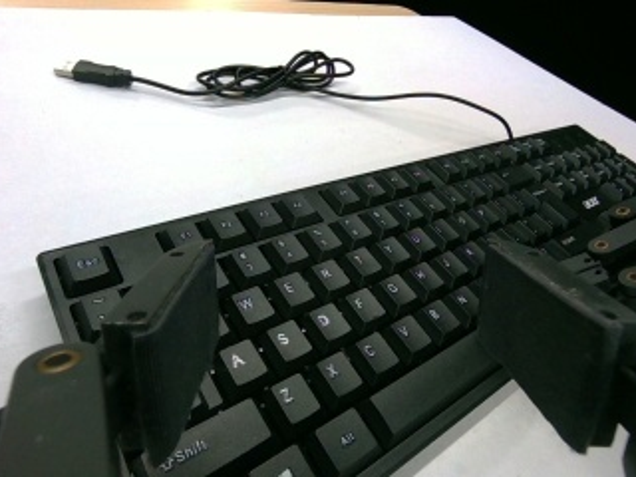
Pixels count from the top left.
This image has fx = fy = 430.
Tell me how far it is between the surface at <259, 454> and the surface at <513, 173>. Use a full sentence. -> The actual distance between the surface at <259, 454> and the surface at <513, 173> is close to 24.3 cm.
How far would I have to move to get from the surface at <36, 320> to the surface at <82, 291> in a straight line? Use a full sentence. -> The surface at <36, 320> and the surface at <82, 291> sit about 2.5 cm from each other.
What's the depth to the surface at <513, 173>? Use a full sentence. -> The distance from the camera to the surface at <513, 173> is 28.9 cm.
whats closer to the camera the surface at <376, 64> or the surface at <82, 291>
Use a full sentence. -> Between the surface at <376, 64> and the surface at <82, 291>, the one closer to the camera is the surface at <82, 291>.
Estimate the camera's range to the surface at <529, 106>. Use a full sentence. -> Measured from the camera, the surface at <529, 106> is 45.1 cm away.
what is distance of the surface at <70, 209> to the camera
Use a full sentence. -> The distance from the camera to the surface at <70, 209> is 20.1 cm.
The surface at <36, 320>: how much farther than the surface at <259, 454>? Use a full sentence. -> The front-to-back separation from the surface at <259, 454> back to the surface at <36, 320> is 2.7 cm.
